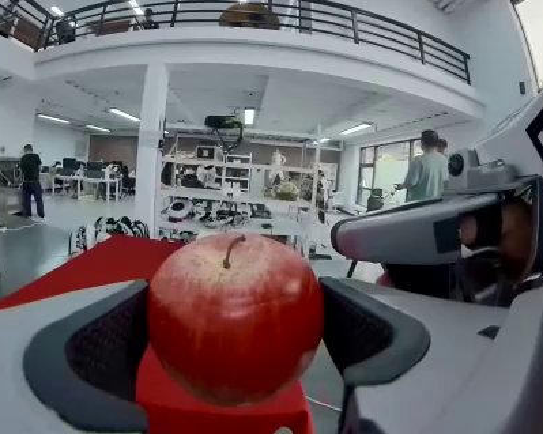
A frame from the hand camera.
> What is the depth value of the spot at <150, 241>? Tell me briefly.
The scene depth at the spot at <150, 241> is 0.84m.
> Which is the more faraway one, the spot at <240, 10> or the spot at <123, 52>? Use a full sentence.
Looking at the spot at <240, 10> and the spot at <123, 52>, the one further back is the spot at <240, 10>.
> From the camera, how far is the spot at <90, 27>? Tell me briefly.
The spot at <90, 27> lies at roughly 1.63m from the camera.
> In this picture, how far from the camera is the spot at <161, 143>? Tell me briefly.
The spot at <161, 143> appears at a camera distance of 2.14m.
> Distance of the spot at <119, 11> from the lens? Use a full sentence.
The distance from the camera to the spot at <119, 11> is 1.65m.
